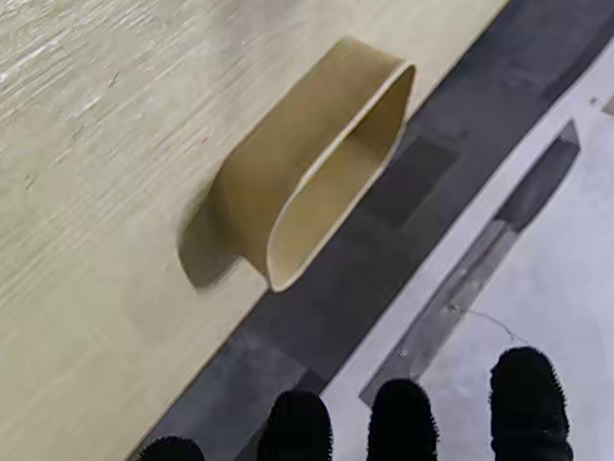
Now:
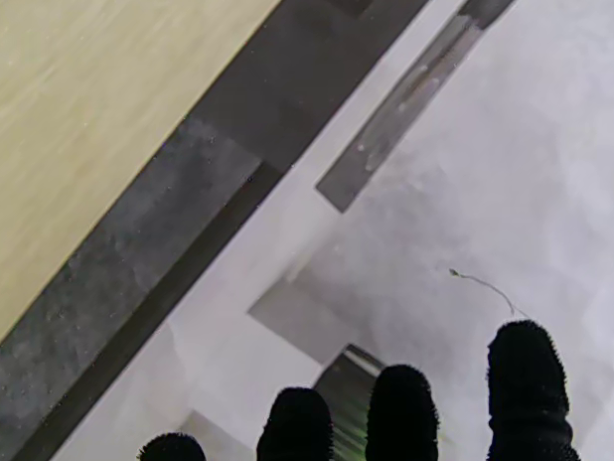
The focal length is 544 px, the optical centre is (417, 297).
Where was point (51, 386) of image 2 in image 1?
out of view
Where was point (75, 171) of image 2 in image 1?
[126, 405]
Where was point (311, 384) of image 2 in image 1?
out of view
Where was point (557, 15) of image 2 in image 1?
[589, 213]
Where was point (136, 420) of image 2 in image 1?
out of view
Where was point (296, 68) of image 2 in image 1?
[342, 278]
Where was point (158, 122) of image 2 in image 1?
[209, 342]
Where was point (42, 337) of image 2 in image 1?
out of view
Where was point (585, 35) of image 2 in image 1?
out of view
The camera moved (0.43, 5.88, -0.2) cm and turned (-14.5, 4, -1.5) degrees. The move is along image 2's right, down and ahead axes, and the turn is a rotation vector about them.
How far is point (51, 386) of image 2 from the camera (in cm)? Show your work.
Same point in image 1: out of view, so can't triangulate
Depth: about 40.7 cm
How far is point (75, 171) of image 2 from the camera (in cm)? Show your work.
Same point in image 1: (126, 405)
Lens distortion: small
With the camera's turn undone = (126, 405) rotated by (14.5, -4, 1.5) degrees = (79, 259)
Disparity in y = 259 - 171 = 88 px
Pixels from centre = 259 - 297 = -38 px
Depth = (focal length * move down - pixels from centre * move ahead) / disparity = (544 * 5.88 - (-38) * (-0.2)) / 88 = (3198.72 - 7.6) / 88 = 3191.12 / 88 = 36.3 cm
